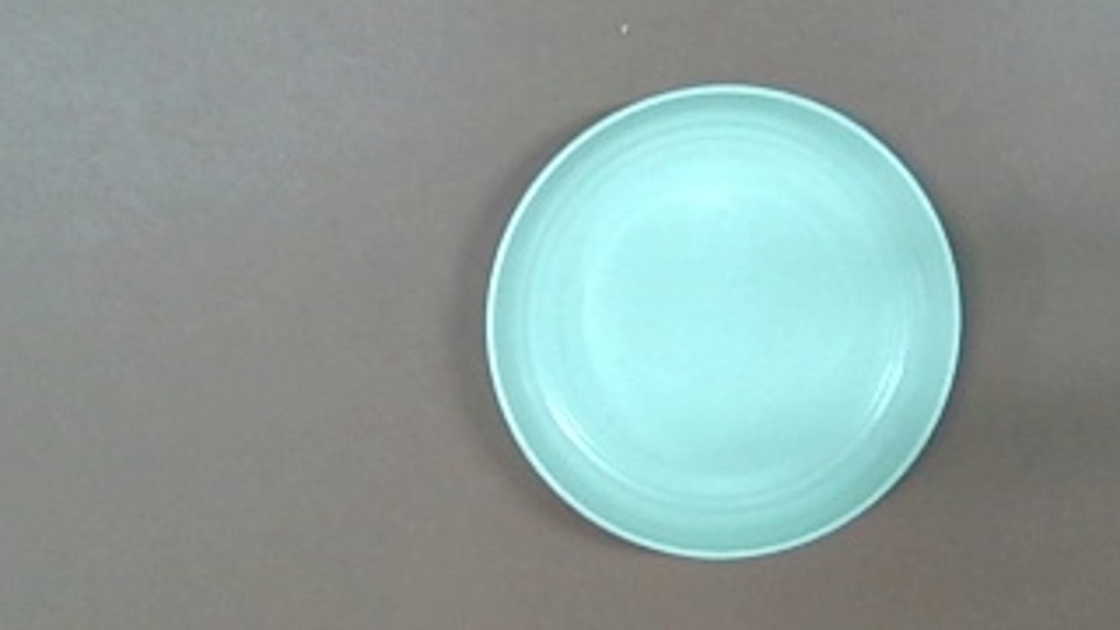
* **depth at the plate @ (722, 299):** 54.0 centimeters
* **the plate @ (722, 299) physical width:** 18.3 centimeters
